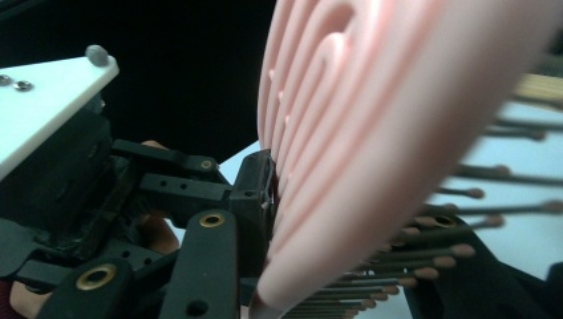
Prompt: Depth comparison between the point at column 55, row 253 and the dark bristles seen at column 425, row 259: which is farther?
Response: the point at column 55, row 253

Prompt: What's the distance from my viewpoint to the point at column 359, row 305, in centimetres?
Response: 8.0 centimetres

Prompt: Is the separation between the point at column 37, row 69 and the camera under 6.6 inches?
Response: yep

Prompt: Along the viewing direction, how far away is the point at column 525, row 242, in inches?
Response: 9.2 inches

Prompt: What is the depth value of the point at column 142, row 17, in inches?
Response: 33.9 inches

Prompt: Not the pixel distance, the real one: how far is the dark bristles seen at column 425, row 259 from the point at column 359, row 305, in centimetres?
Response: 2.8 centimetres

